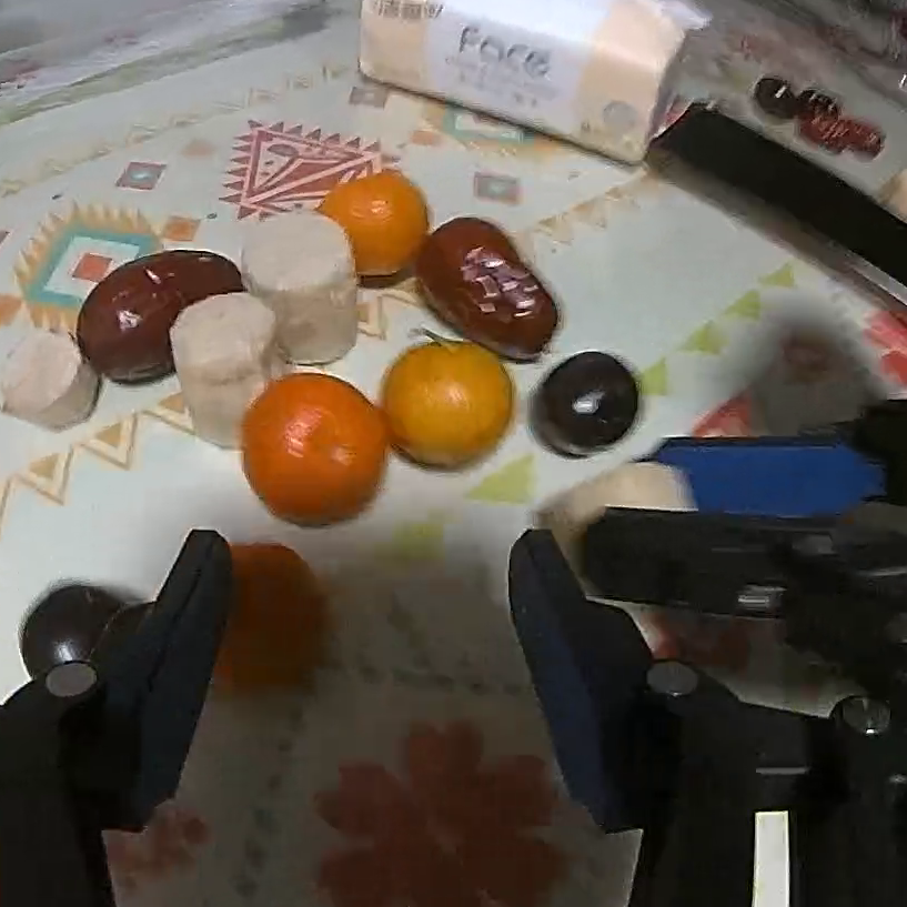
**Question:** If the dark brown fruit at (586,406) had to go to where the orange at (315,437) is, what would the move be in the camera's left/right, up/down and forward/back directions?
**Answer:** 6.6 cm left, then 0.5 cm down, then 1.8 cm back

**Question:** Is the dark brown fruit at (586,406) over 5 cm across? True or false?
**Answer:** false

**Question:** Does the orange at (315,437) measure under 8 cm across? True or false?
**Answer:** true

